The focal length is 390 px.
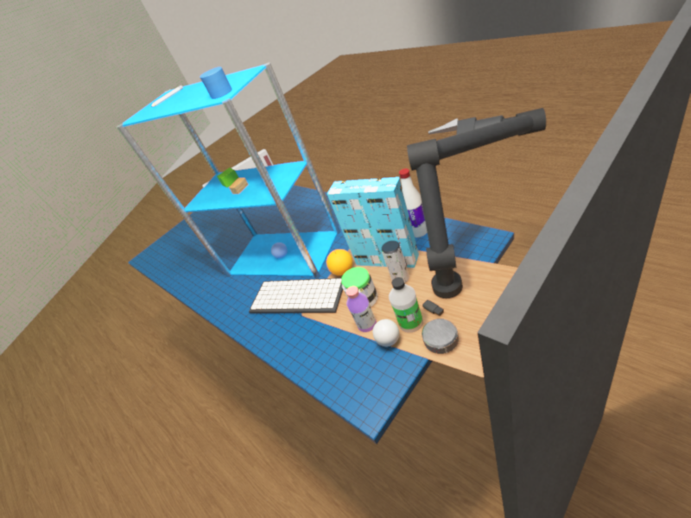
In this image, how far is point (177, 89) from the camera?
43.85 inches

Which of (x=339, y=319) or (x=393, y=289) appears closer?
(x=393, y=289)

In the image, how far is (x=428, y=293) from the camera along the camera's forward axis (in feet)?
3.493

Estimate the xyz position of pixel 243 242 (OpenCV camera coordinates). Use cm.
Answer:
(-41.3, -6.8, 155.6)

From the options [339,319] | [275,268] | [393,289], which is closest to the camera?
[393,289]

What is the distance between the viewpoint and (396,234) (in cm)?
107.7

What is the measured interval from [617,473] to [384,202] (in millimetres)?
1300

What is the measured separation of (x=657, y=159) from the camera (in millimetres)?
573

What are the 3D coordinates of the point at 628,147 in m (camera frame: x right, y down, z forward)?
(0.270, -0.107, 0.368)

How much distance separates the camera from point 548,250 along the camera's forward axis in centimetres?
28.3

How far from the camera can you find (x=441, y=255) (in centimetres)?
95.2

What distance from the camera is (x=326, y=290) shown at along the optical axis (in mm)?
1179

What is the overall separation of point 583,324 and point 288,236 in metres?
1.143

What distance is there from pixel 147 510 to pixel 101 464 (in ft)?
1.552

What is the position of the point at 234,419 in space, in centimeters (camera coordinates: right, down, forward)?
(-58.0, 83.7, 201.7)

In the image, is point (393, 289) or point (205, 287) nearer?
point (393, 289)

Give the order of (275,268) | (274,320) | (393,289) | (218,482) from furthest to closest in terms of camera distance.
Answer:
(218,482), (275,268), (274,320), (393,289)

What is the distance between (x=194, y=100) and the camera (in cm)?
98.1

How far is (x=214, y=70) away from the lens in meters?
0.906

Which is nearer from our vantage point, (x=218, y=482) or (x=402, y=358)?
(x=402, y=358)

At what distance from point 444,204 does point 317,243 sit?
1.629m

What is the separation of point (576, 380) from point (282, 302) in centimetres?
83.2

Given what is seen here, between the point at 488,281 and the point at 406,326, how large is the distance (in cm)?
25.9
